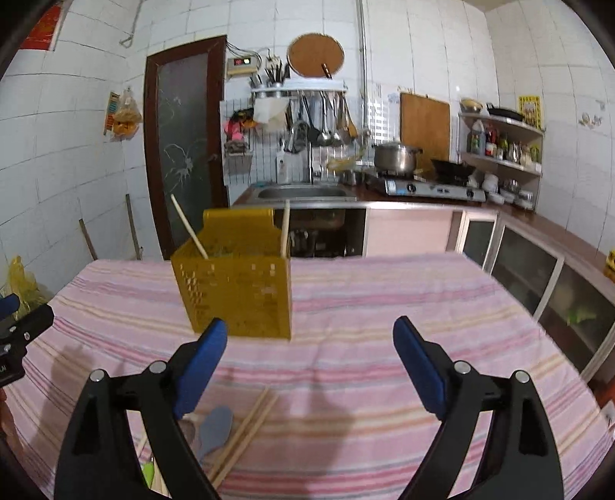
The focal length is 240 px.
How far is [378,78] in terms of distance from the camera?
1258mm

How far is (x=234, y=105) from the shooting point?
128.9 cm

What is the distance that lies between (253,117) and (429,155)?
48.50 inches

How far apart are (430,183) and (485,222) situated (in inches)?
17.73

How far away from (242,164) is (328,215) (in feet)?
2.418

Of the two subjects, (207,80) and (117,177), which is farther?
(117,177)

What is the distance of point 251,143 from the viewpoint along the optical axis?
4.610 feet

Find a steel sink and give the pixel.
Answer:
(304,192)

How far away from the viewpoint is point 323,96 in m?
1.268

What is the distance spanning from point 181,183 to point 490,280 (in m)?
1.800

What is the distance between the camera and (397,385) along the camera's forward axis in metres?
0.234

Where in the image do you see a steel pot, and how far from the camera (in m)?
(397, 157), 1.123 m

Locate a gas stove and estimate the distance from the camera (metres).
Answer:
(424, 188), 1.097 metres

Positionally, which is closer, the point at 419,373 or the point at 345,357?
the point at 419,373

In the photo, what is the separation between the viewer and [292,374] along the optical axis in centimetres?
25.9

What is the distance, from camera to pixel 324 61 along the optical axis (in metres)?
1.188

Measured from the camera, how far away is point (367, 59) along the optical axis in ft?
3.922

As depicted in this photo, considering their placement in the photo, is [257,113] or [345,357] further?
[257,113]

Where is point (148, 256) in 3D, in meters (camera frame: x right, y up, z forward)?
(-1.345, -0.052, 1.693)

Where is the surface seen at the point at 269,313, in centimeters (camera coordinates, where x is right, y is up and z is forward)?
(-5.0, -8.2, 30.0)

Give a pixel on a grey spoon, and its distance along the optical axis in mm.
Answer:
[215, 428], 181 mm
